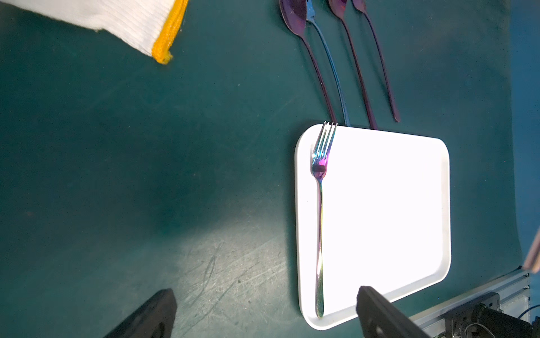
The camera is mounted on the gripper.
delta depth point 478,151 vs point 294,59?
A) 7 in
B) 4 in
A
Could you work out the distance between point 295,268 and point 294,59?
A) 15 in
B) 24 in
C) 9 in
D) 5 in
C
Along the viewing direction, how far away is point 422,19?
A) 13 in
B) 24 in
A
